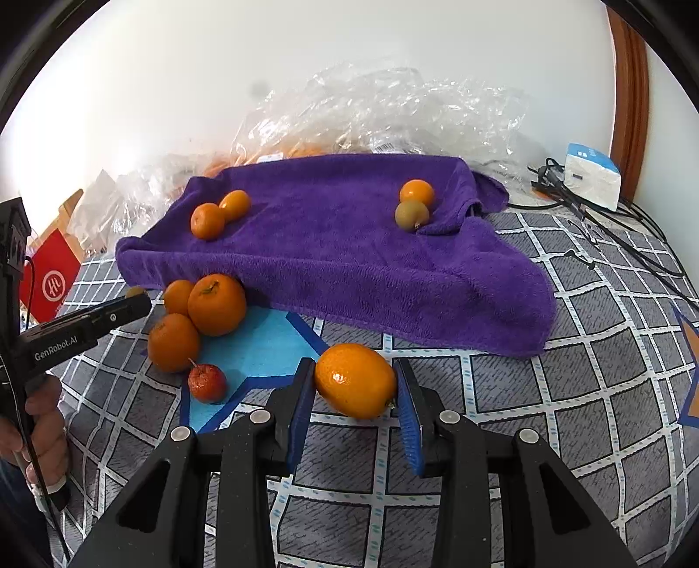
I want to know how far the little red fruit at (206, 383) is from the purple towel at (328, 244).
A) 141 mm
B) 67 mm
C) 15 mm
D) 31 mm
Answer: A)
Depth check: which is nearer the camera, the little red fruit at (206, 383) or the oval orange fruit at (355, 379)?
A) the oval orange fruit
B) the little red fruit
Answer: A)
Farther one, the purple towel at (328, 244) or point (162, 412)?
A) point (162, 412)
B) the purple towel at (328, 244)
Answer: B)
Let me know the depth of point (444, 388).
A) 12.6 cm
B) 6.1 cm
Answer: A)
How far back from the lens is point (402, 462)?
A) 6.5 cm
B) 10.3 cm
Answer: B)
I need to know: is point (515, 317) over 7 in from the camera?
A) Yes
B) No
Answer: B)
